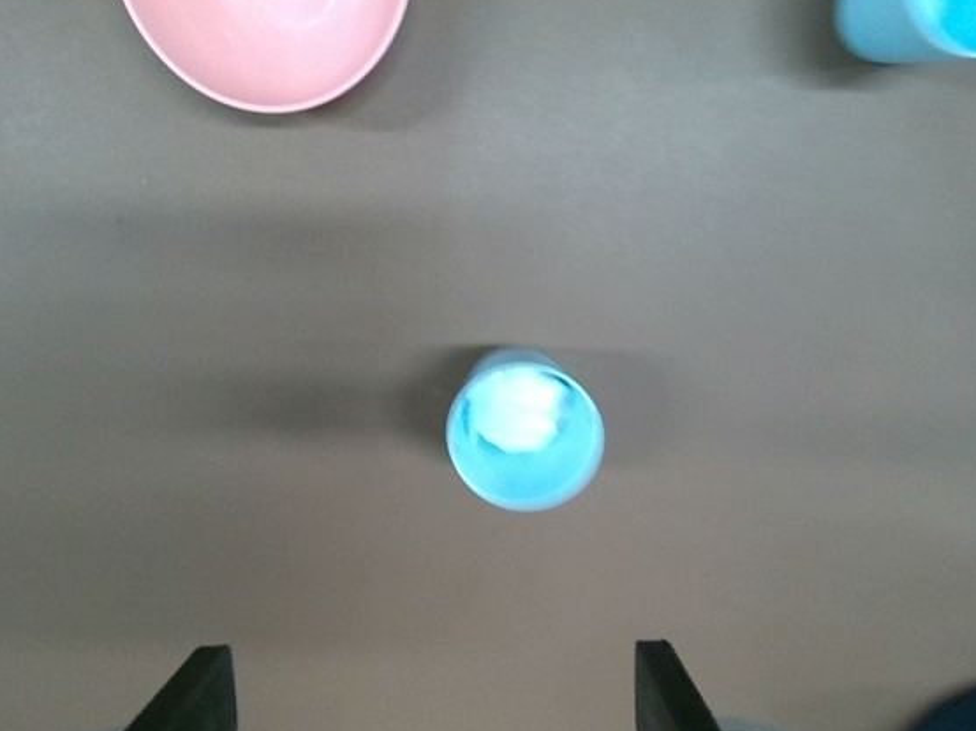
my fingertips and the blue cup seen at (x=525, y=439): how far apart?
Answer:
25.3 cm.
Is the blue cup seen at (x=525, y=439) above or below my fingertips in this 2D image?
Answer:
Above.
